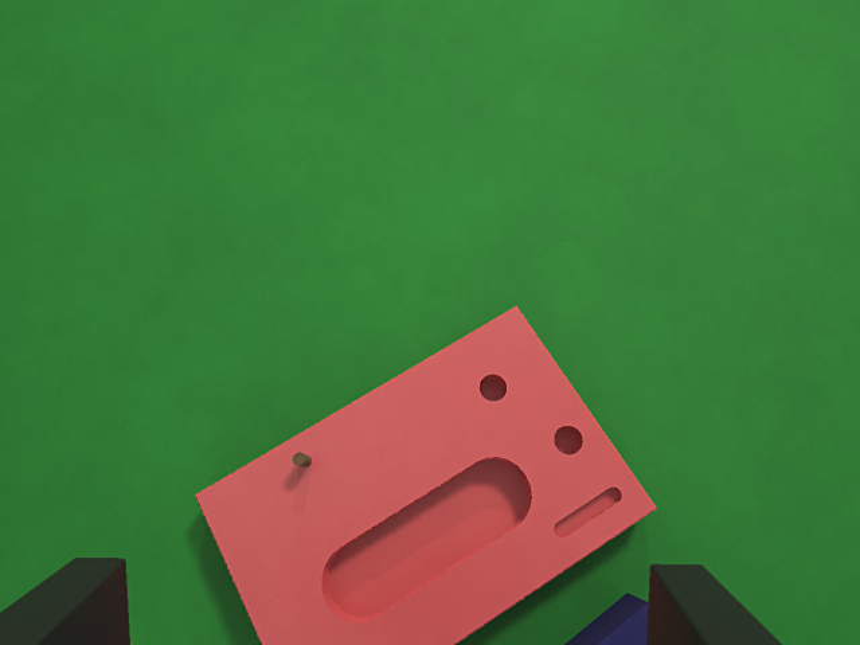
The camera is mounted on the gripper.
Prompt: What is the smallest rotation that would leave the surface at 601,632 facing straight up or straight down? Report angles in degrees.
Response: 89

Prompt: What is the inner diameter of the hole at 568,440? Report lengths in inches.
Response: 0.4

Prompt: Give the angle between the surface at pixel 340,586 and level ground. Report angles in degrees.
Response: 0

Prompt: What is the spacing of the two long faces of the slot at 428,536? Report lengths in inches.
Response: 1.0

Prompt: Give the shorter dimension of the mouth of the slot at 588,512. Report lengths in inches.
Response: 0.2

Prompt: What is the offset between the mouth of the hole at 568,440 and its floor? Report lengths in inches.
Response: 0.3

